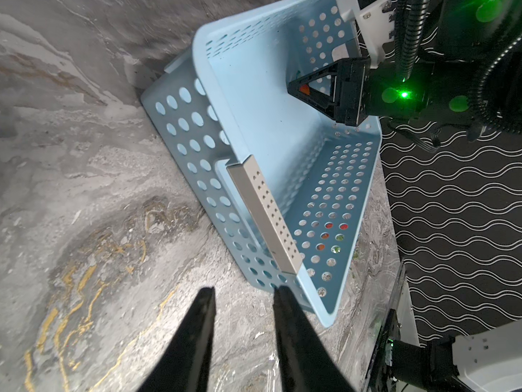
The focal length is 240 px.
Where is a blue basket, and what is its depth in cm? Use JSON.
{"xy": [222, 110], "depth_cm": 12.2}
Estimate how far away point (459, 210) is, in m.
0.632
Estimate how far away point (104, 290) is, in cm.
14.7
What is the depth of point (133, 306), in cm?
15.9
